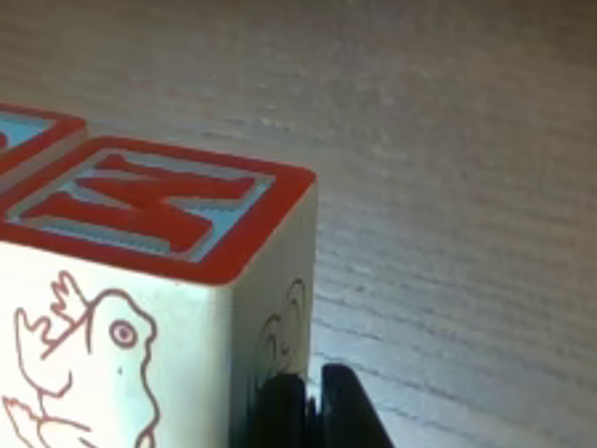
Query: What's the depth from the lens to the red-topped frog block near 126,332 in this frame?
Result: about 8.1 centimeters
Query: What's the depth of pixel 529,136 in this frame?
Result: about 22.3 centimeters
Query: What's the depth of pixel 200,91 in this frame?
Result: about 23.8 centimeters
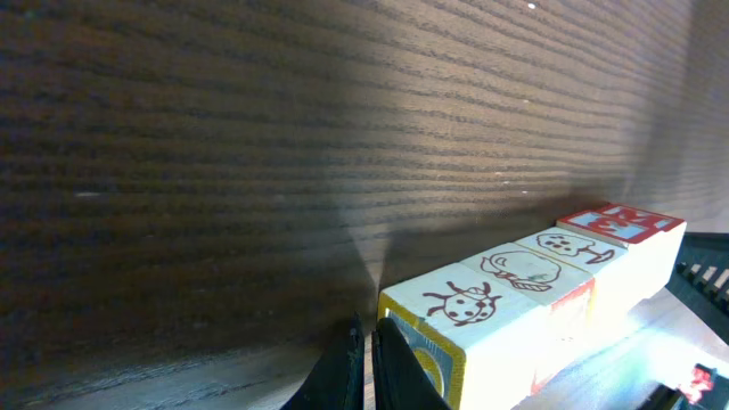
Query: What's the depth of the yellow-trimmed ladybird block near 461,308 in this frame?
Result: about 9.3 centimeters
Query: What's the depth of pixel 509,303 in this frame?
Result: about 9.5 centimeters
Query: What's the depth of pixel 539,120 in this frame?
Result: about 12.5 centimeters
